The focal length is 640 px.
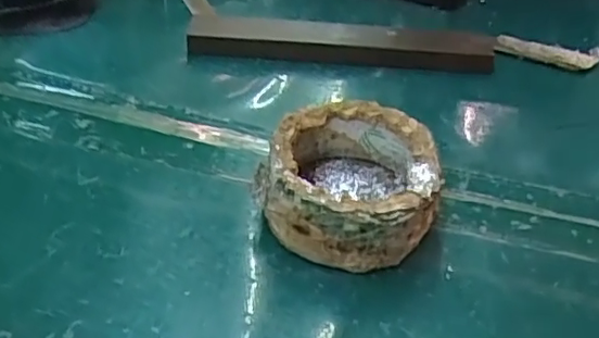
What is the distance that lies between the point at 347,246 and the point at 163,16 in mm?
267

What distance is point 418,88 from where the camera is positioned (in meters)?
0.425

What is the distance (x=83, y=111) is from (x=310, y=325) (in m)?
0.197

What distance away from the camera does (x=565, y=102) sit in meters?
0.426

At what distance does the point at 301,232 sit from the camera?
297 mm

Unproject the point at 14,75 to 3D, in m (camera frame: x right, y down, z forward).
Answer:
(-0.181, -0.059, 0.406)

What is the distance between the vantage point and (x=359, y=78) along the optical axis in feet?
1.409

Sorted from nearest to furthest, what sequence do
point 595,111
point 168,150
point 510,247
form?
point 510,247, point 168,150, point 595,111

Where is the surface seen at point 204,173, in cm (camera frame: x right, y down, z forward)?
(-5.2, 0.2, 34.8)

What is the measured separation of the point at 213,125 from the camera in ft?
1.255

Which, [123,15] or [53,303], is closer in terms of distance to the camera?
[53,303]

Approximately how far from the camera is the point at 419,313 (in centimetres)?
29.0

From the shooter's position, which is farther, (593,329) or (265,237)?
(265,237)

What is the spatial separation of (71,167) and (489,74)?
0.905ft

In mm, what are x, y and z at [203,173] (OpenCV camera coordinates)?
(-52, 2, 349)

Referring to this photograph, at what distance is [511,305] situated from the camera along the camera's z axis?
0.293m

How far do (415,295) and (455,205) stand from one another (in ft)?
0.216

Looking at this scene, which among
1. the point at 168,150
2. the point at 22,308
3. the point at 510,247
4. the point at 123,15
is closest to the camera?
the point at 22,308

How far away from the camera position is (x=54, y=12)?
1.520 feet

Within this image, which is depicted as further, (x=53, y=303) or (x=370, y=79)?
(x=370, y=79)

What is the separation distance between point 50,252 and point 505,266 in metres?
0.218

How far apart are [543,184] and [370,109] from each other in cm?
11.0

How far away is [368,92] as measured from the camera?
16.55 inches
